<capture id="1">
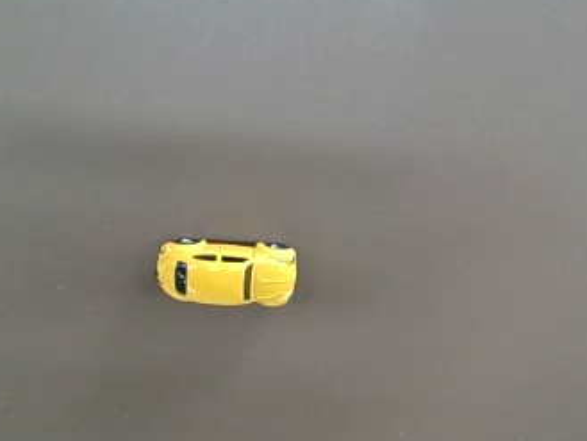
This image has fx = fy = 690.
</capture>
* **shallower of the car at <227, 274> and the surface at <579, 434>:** The car at <227, 274>
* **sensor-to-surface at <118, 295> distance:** 546 millimetres
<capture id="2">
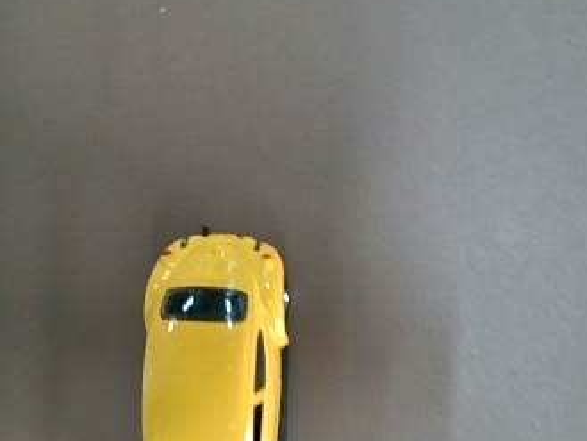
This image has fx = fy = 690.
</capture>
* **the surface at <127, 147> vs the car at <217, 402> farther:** The surface at <127, 147>
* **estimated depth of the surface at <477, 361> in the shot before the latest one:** 582 millimetres
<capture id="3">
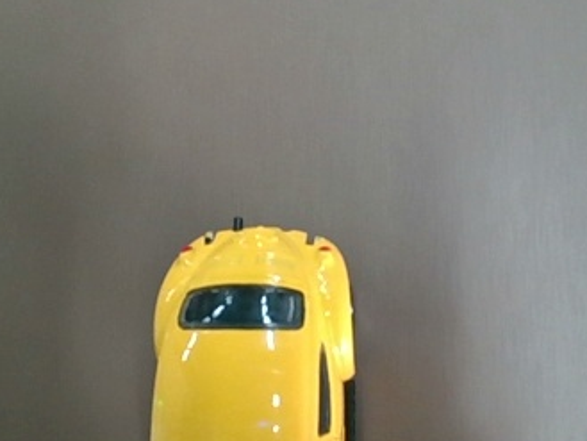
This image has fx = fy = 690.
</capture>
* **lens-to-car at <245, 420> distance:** 133 millimetres
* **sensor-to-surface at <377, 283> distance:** 168 millimetres
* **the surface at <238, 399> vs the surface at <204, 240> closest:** The surface at <238, 399>
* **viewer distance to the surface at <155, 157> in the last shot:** 182 millimetres
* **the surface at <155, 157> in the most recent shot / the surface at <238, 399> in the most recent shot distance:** 74 millimetres
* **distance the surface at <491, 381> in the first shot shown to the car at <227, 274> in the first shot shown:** 252 millimetres
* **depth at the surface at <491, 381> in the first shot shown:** 588 millimetres
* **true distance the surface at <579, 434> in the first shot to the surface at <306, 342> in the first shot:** 264 millimetres
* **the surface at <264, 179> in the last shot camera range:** 177 millimetres
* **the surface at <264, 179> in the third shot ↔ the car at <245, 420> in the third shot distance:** 66 millimetres
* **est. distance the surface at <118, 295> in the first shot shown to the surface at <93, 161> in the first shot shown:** 108 millimetres
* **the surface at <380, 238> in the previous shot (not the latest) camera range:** 231 millimetres
